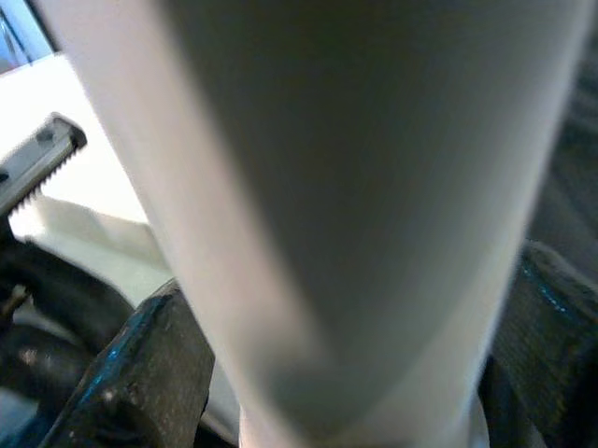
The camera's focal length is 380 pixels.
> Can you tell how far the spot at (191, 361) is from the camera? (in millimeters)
Approx. 72mm.
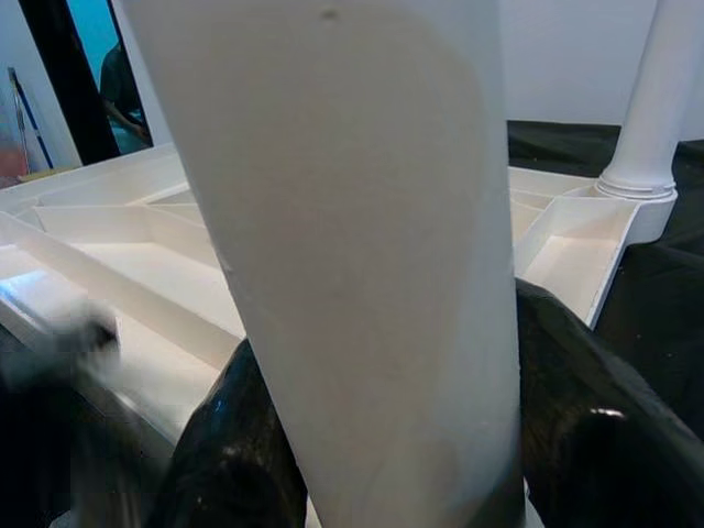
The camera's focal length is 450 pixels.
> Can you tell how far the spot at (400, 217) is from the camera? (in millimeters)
Approx. 52mm.
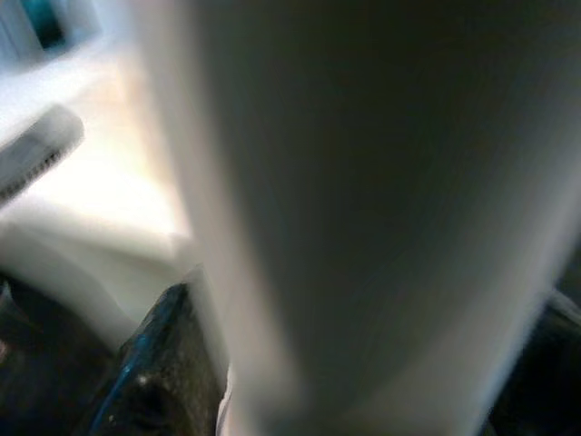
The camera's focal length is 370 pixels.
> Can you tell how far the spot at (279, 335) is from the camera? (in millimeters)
Approx. 69mm.
